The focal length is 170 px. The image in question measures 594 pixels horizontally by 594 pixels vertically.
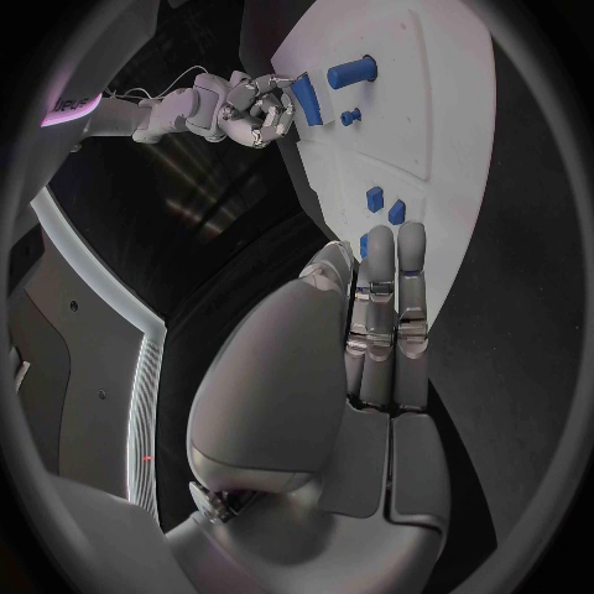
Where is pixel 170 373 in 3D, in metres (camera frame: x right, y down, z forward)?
(-0.996, 0.462, 1.033)

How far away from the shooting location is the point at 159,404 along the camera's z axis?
99.1 centimetres

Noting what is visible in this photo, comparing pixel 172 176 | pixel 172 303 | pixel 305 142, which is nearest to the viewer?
pixel 305 142

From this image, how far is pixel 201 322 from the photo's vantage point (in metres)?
1.044

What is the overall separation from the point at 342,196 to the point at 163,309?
1.709 metres

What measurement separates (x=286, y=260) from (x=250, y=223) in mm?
383

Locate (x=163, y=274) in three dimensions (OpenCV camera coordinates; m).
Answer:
(-1.061, -0.158, 1.070)

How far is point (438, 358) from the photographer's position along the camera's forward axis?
8.33 inches

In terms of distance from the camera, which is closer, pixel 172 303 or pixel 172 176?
pixel 172 176

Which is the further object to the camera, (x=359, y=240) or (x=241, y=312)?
(x=241, y=312)

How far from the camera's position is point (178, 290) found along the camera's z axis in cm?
121.0

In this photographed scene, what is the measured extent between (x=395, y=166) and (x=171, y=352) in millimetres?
1570

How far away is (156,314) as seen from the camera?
4.053ft

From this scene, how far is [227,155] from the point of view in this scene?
29.31 inches

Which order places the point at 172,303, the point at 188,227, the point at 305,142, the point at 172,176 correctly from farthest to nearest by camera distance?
the point at 172,303, the point at 188,227, the point at 172,176, the point at 305,142

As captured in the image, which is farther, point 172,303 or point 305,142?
point 172,303

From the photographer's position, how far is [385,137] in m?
0.121

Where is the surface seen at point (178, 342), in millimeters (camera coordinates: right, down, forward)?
(-939, 272, 1107)

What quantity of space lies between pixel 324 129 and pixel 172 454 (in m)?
1.479

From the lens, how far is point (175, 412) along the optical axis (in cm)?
87.3

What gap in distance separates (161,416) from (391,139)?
1658 millimetres

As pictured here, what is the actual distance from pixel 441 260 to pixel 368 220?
133 mm

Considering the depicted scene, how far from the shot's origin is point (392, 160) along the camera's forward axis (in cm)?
12.9
